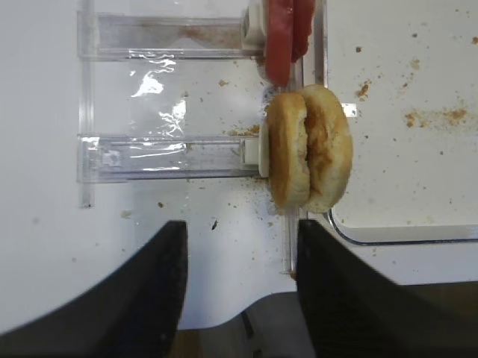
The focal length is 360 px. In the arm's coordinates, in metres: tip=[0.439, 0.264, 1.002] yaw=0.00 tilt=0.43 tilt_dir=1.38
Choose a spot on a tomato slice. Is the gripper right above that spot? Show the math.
Tomato slice: at (276, 65)
Going straight down, the gripper lands at: (220, 206)
Error right in the picture ≈ 0.039 m
Error up in the picture ≈ 0.104 m
Picture right, in the arm's axes = (cos(yaw), sin(yaw)) = (cos(0.00), sin(0.00)) = (1.000, 0.000)
Picture up, in the arm's axes = (-sin(yaw), cos(yaw)) = (0.000, 1.000)
Move = error right * picture right + error up * picture up = 0.039 * (1.000, 0.000) + 0.104 * (0.000, 1.000) = (0.039, 0.104) m
New position = tip + move = (0.439, 0.264) + (0.039, 0.104) = (0.478, 0.368) m
Distance to move = sqrt(0.039^2 + 0.104^2) = 0.111 m
Lined up (within 0.02 m)? 0.111 >= 0.02, so no
